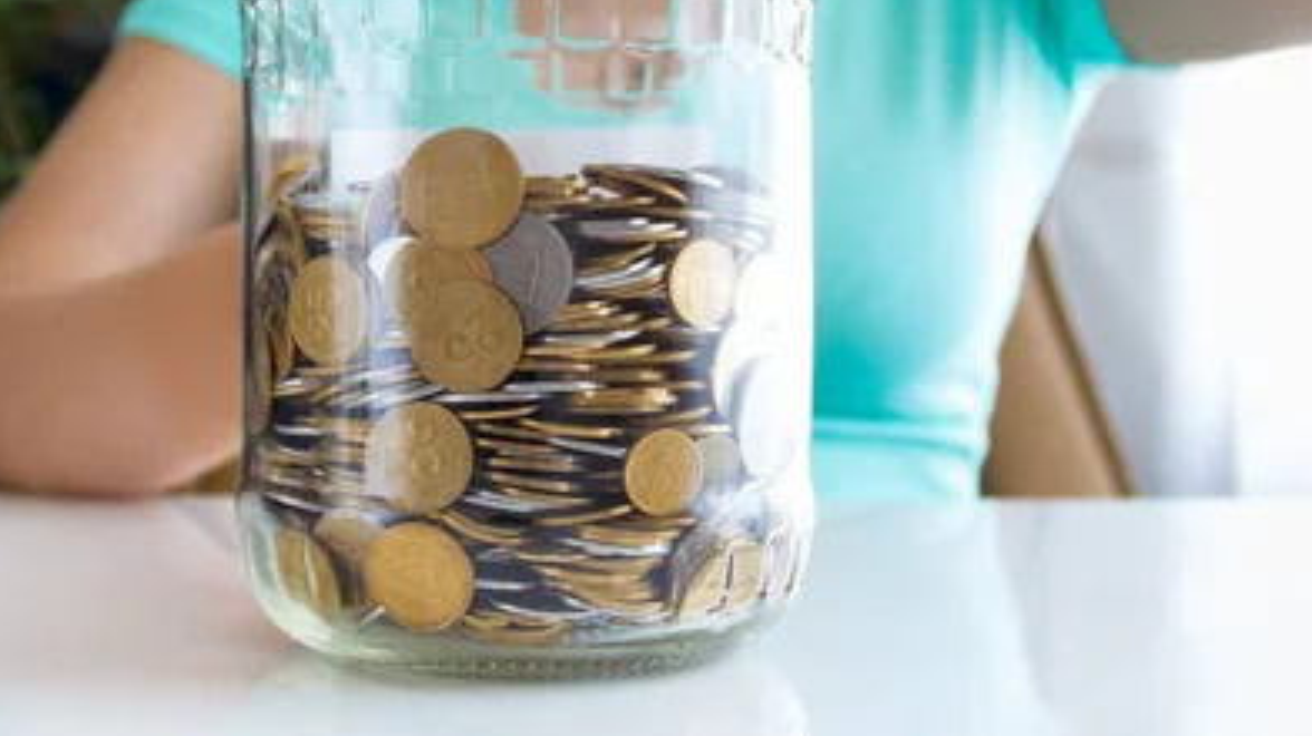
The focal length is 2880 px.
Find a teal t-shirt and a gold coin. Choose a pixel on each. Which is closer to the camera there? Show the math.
Teal t-shirt: at (895, 115), depth ≈ 95.6 cm
Gold coin: at (463, 189), depth ≈ 54.6 cm
Compare the depths: 54.6 < 95.6
Closer to the camera: gold coin
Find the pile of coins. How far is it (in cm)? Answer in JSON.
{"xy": [523, 396], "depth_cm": 54.1}
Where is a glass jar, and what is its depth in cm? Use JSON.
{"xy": [527, 235], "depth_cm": 54.5}
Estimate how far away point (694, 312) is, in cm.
55.1
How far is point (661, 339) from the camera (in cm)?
54.7
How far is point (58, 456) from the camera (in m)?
0.810
